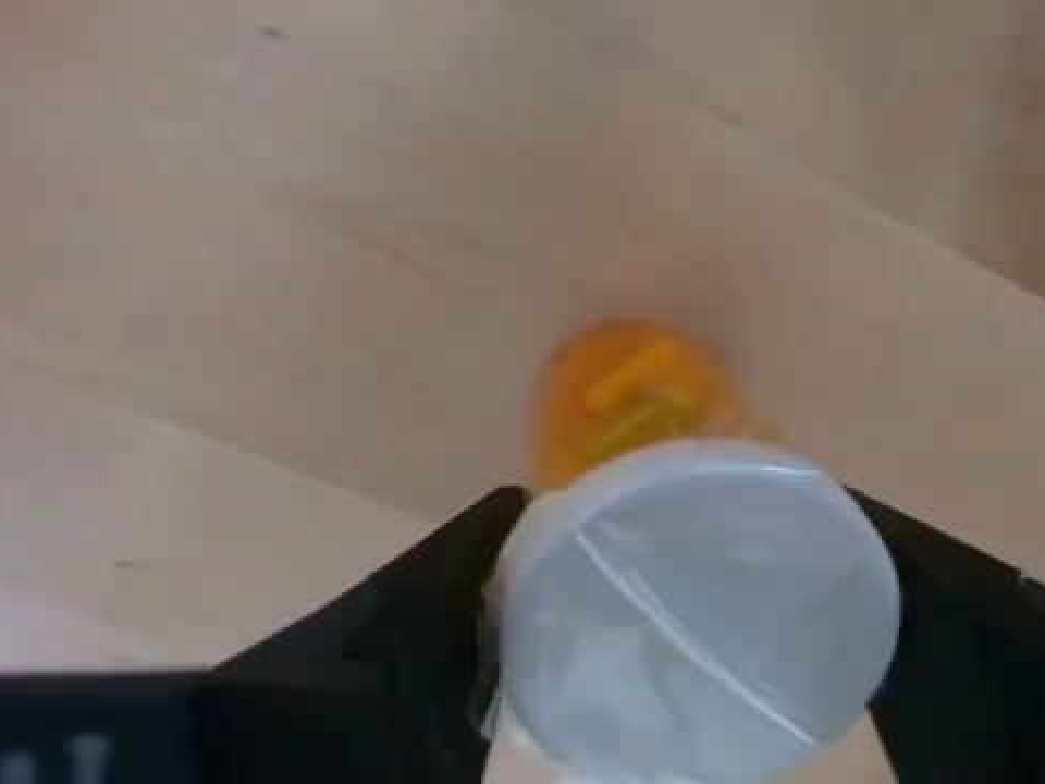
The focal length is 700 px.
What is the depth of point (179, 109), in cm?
11.4
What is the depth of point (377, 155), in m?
0.119
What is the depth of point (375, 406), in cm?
13.5
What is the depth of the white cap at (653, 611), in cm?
7.6
